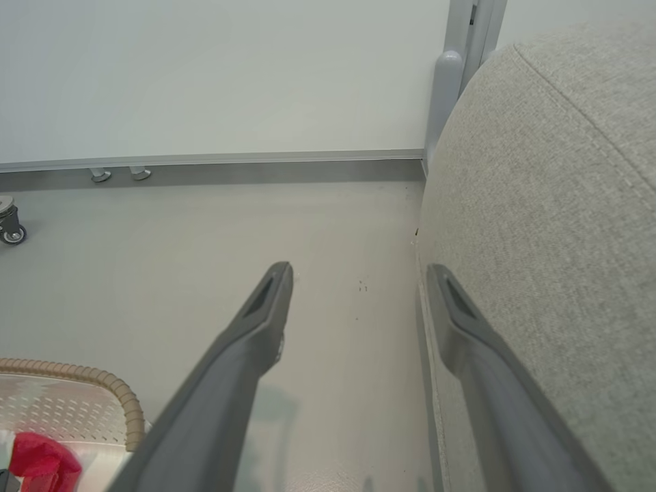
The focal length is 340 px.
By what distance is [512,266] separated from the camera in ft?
0.464

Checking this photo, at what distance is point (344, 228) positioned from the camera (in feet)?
1.820

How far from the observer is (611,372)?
92 millimetres

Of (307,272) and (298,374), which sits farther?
(307,272)

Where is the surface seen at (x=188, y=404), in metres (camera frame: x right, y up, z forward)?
(-0.027, -0.031, 0.066)

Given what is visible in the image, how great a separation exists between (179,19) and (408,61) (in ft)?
1.054

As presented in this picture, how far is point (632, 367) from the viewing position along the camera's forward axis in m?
0.087

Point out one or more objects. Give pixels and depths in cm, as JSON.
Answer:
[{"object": "basket", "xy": [114, 392], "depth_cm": 25.0}, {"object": "seat", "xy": [592, 240], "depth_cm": 11.1}]

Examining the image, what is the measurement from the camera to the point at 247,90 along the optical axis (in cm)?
51.7

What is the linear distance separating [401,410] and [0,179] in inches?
36.68

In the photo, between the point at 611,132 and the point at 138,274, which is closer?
the point at 611,132

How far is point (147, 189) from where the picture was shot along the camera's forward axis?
2.198 ft

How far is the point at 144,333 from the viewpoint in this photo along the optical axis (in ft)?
1.463

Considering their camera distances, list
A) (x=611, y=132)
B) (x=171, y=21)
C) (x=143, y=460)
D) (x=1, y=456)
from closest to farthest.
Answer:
(x=143, y=460) → (x=611, y=132) → (x=1, y=456) → (x=171, y=21)

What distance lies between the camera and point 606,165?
0.118 m

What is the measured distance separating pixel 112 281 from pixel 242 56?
1.257 ft

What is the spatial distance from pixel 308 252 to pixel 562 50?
1.314 ft

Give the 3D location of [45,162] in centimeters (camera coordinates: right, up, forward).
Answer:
(-52.5, 15.4, 63.0)
